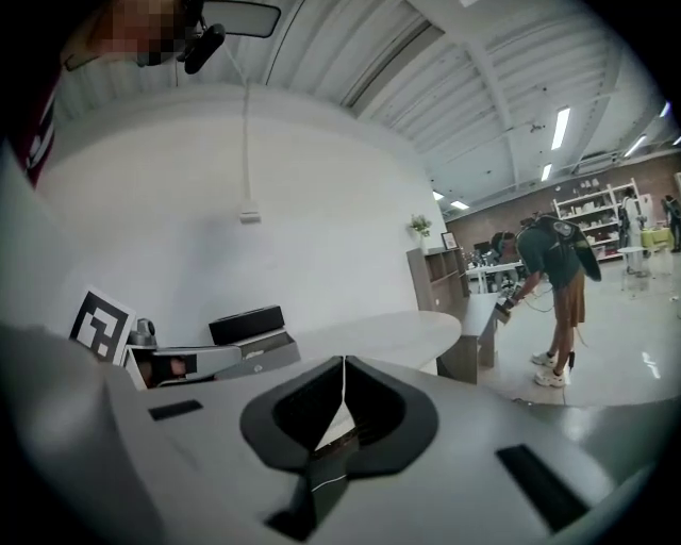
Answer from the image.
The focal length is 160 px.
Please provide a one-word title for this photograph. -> Workspace
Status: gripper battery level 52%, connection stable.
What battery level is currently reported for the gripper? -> The reported gripper battery level is 52%.
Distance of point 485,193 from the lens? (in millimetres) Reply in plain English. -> 3199 millimetres from the camera.
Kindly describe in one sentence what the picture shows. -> A wide-angle view past a dark gripper shows a pale rounded table against a white wall, while a person wearing a backpack bends over a surface on the right of a bright room.
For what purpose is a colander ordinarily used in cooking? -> A colander is ordinarily used to drain liquid from foods such as pasta or washed vegetables.
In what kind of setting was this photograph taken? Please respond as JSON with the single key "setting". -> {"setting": "a large indoor room with white walls, tables and shelves"}
